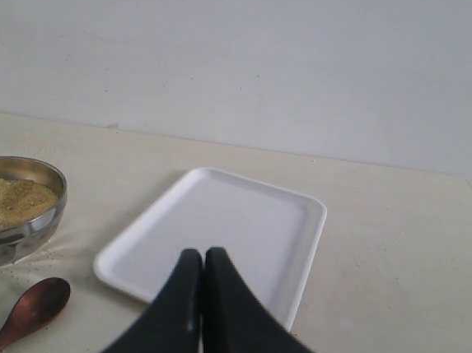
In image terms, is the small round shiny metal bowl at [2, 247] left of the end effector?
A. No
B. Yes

B

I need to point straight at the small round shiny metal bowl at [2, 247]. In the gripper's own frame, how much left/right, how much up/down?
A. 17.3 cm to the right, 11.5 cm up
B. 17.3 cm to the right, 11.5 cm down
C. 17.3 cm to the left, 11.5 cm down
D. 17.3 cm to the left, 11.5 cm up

C

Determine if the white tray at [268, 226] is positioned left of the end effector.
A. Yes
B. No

B

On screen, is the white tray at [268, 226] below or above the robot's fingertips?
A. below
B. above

B

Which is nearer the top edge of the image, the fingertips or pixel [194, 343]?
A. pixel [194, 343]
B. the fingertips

B

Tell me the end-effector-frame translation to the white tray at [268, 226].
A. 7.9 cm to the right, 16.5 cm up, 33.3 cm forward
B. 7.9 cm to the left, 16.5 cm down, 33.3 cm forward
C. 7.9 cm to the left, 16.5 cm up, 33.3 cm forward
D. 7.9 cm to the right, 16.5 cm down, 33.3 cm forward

D

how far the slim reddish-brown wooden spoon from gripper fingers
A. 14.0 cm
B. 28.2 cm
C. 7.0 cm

B

